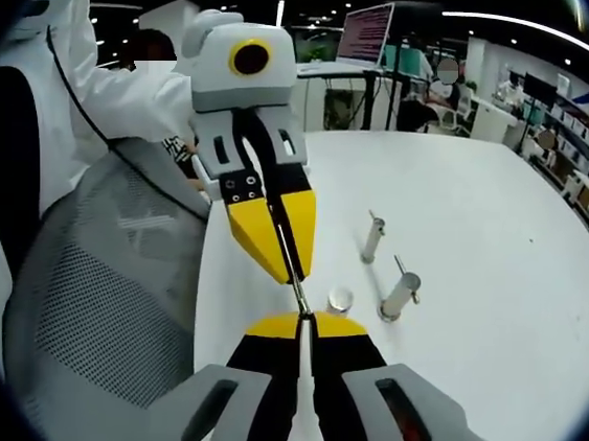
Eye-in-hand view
Q1. From where this photo was taken, how far away is the thin cotter pin at (x=294, y=274)? I need it in centimetres.
A1. 11.3 cm

Q2. How far does the point at (x=479, y=276) lie from the point of view of this shot? I need it in centimetres.
A2. 22.1 cm

Q3. Identify whichever of the point at (x=183, y=161) and the point at (x=258, y=27) lies farther from the camera.
A3. the point at (x=183, y=161)

Q4. Does the point at (x=421, y=324) sit beyond the 50 cm mark from the camera?
A4. no

Q5. Give me the range from the camera to the point at (x=362, y=298). I need it in centimetres.
A5. 22.2 cm

Q6. How far would I have to move to get from the thin cotter pin at (x=294, y=274) to the point at (x=479, y=276) in a straight line? I need it in centimetres.
A6. 28.2 cm

Q7. In terms of distance to the camera, which is greater: the point at (x=468, y=211) or the point at (x=433, y=347)?
A7. the point at (x=468, y=211)

